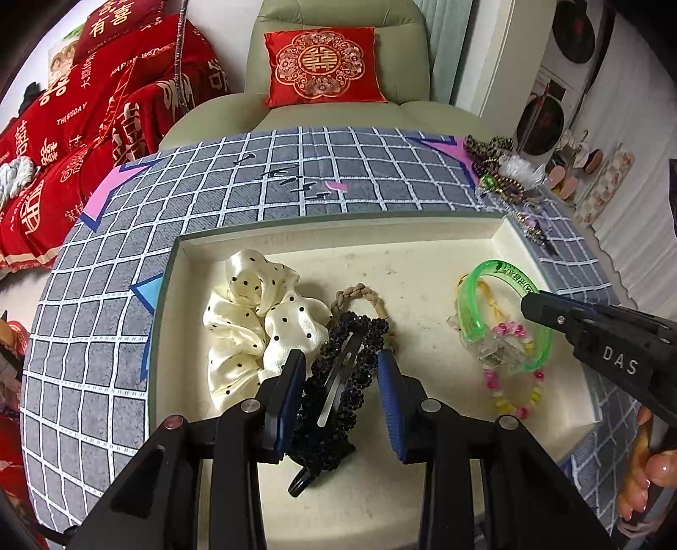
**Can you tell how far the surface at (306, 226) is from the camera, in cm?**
18.3 cm

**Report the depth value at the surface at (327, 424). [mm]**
105 mm

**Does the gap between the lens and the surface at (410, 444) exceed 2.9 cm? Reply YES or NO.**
YES

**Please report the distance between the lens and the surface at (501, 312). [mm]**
185 mm

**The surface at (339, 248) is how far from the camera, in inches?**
8.0 in

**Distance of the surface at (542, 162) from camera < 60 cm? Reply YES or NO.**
NO

